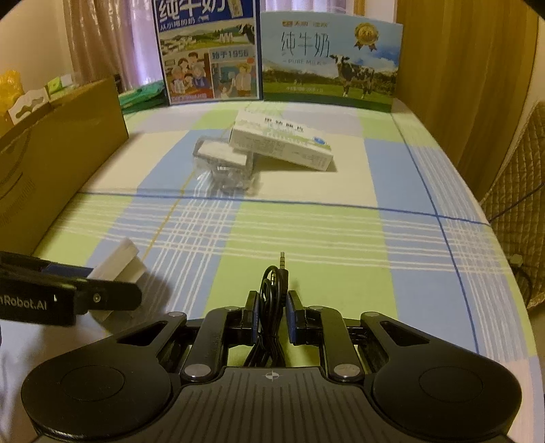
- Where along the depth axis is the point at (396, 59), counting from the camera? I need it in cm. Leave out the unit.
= 36.3
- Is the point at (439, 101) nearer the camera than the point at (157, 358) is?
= no
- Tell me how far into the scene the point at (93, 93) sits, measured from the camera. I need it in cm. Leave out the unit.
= 28.0
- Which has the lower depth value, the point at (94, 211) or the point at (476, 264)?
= point at (476, 264)
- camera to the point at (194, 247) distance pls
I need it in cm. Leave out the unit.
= 22.8
